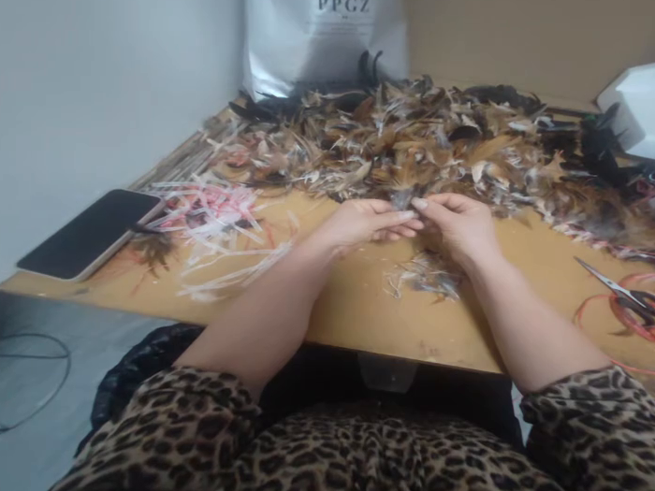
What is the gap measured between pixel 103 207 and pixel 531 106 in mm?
812

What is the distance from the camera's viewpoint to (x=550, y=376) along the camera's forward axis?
0.24 metres

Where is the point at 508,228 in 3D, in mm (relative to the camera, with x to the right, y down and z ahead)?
(280, -35, 420)

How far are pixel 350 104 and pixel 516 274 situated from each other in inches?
17.11

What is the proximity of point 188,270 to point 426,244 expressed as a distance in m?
0.31

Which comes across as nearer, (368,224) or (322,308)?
(368,224)

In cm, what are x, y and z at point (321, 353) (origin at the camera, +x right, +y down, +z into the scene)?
(-0.8, 29.2, 61.0)

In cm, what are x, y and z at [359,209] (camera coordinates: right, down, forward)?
(3.8, -5.4, 33.1)

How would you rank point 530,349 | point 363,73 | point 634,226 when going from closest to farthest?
point 530,349 → point 634,226 → point 363,73

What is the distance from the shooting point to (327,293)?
1.201ft

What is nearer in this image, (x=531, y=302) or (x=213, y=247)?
(x=531, y=302)

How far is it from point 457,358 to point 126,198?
0.50 meters

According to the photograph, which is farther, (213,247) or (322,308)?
(213,247)

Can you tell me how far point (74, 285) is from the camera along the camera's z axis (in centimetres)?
37.5

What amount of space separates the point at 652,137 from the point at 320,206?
63.1 centimetres

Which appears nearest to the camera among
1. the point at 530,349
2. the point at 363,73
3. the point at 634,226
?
the point at 530,349

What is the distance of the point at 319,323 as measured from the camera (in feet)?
1.15

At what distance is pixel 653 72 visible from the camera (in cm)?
49.6

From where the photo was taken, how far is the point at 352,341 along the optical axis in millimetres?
330

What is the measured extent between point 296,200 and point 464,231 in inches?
10.00

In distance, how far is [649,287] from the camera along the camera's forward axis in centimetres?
34.5

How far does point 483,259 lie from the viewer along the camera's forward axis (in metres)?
0.28

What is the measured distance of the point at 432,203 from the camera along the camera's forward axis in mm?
304
